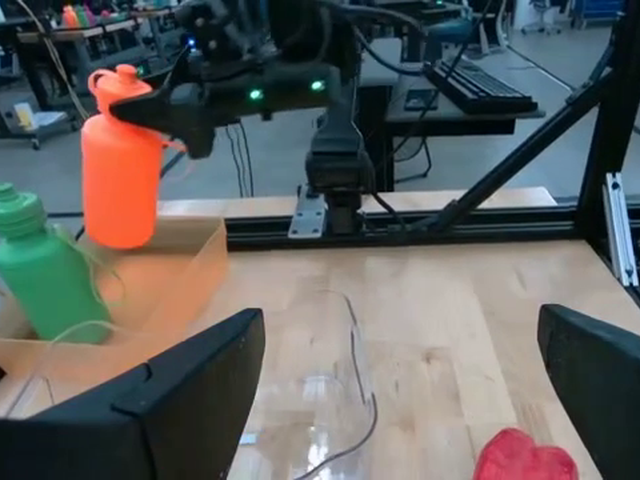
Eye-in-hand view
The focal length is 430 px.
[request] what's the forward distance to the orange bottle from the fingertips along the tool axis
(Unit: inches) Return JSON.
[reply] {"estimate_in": 12.4}
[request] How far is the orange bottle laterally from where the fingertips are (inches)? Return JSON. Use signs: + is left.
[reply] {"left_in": 9.4}
